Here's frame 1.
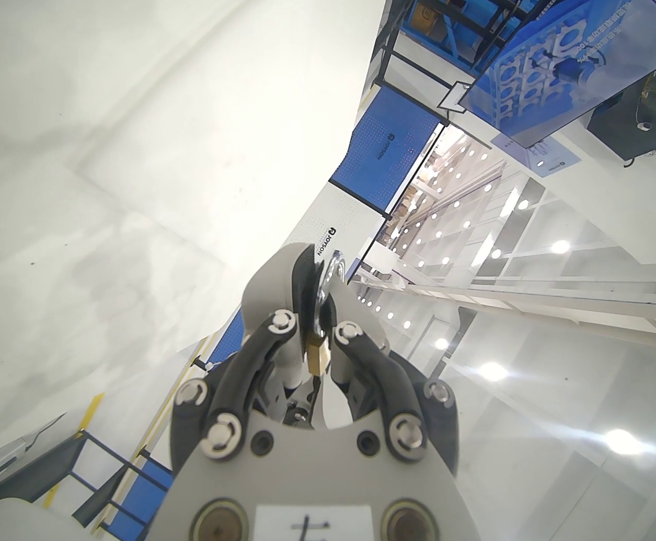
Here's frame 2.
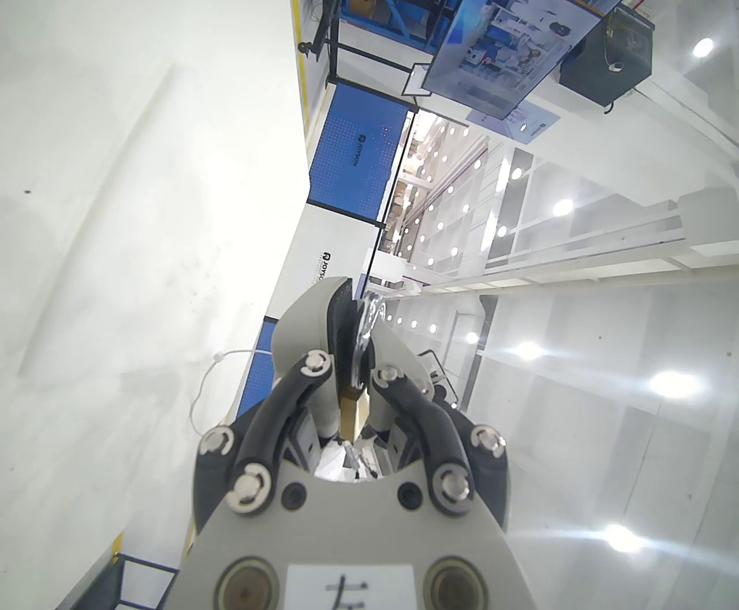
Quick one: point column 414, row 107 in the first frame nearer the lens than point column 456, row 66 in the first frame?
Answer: no
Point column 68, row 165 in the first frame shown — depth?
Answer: 0.11m
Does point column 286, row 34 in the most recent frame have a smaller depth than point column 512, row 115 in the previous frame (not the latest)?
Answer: yes
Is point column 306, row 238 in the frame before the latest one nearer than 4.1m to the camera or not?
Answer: yes
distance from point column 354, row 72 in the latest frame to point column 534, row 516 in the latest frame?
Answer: 8.38m
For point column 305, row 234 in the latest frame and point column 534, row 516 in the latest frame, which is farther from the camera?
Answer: point column 534, row 516 in the latest frame
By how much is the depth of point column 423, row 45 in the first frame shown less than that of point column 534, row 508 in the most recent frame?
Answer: 2.99m
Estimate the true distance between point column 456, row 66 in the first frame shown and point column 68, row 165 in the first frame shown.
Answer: 3.49m
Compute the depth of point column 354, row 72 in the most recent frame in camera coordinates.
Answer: 2.99m
